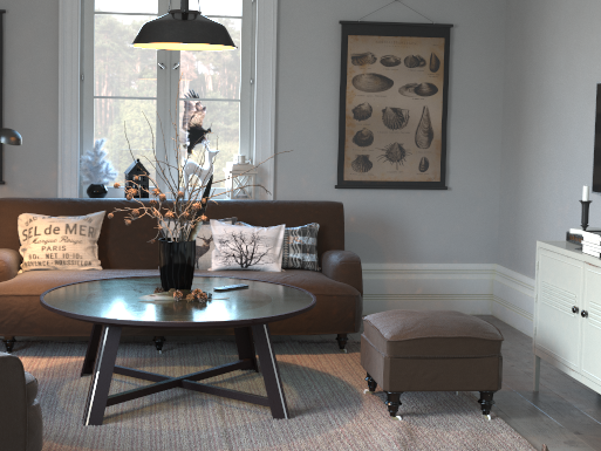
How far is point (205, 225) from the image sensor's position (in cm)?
622

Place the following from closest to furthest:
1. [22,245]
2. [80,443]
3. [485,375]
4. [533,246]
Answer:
[80,443]
[485,375]
[22,245]
[533,246]

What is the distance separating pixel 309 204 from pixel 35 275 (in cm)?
176

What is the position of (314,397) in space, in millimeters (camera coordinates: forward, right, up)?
(4992, 66, -820)

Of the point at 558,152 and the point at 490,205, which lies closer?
the point at 558,152

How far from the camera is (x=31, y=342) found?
601 cm

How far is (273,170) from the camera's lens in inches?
276

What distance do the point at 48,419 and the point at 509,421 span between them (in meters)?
2.04

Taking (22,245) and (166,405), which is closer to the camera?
(166,405)

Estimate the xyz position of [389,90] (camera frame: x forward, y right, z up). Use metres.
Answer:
(7.07, 0.61, 0.92)

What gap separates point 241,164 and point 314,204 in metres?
0.63

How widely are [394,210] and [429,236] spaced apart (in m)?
0.31

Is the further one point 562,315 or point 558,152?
point 558,152

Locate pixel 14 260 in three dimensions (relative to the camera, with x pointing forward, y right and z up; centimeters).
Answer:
(594, -164, -20)

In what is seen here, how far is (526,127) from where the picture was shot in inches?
267

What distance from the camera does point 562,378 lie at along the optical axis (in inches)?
218

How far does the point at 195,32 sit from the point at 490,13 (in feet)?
10.4

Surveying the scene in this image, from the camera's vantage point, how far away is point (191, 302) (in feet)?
15.6

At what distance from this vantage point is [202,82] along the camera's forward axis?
22.8ft

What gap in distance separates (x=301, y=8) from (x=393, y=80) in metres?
0.79

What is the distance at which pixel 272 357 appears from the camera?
4.65 m

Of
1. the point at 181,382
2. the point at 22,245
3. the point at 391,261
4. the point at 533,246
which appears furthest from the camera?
the point at 391,261

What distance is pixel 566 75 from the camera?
6.16 m
